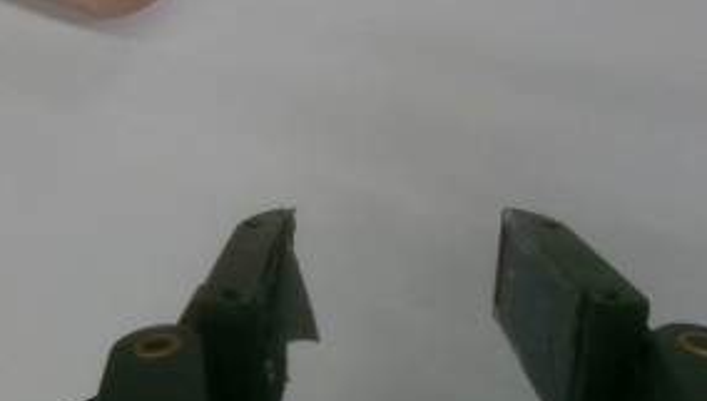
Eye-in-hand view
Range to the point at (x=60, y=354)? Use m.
0.164 m
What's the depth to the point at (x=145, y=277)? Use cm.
17.0 cm
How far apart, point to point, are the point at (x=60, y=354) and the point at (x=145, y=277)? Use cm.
3.4 cm
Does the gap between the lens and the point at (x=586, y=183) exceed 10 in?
No
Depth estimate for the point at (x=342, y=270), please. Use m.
0.163 m
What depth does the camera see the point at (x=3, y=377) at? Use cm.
16.3 cm
